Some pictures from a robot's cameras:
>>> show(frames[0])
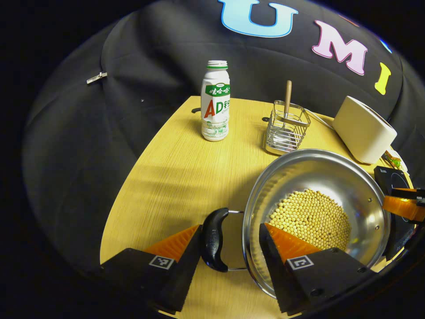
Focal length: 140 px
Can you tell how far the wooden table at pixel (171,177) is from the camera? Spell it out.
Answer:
Twenty-five centimetres
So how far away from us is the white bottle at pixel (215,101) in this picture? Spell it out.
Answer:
Twenty-five centimetres
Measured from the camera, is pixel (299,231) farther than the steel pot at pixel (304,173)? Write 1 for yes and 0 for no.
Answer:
0
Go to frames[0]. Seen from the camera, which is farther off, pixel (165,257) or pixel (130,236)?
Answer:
Pixel (130,236)
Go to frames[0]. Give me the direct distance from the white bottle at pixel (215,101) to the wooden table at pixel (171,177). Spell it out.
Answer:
Eighteen centimetres
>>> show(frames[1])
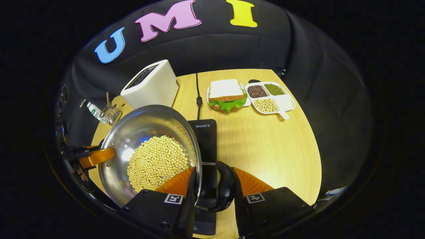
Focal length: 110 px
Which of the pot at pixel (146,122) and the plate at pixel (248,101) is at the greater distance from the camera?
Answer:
The plate
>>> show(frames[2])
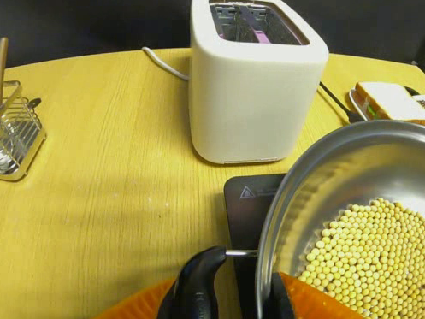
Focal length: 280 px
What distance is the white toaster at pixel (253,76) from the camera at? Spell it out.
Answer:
Twenty-one centimetres
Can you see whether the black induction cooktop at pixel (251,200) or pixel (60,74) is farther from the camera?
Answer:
Pixel (60,74)
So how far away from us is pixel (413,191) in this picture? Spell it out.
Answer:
Twenty-one centimetres
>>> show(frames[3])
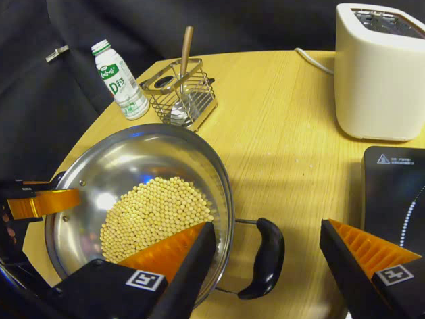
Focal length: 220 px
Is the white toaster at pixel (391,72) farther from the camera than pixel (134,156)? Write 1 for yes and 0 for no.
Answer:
0
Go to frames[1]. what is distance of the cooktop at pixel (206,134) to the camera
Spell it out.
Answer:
Twenty-three centimetres
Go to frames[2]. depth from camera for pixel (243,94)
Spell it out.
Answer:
Twenty-two centimetres
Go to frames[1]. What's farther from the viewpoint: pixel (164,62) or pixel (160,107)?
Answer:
Pixel (164,62)
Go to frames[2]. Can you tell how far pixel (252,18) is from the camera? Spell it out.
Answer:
Twenty-seven centimetres
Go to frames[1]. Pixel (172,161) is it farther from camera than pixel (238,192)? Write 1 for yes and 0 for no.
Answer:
1
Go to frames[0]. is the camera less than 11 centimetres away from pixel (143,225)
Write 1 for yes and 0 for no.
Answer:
0
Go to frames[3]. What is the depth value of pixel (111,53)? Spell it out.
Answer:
Thirty-four centimetres
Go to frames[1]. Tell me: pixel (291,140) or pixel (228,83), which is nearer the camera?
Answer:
Pixel (291,140)
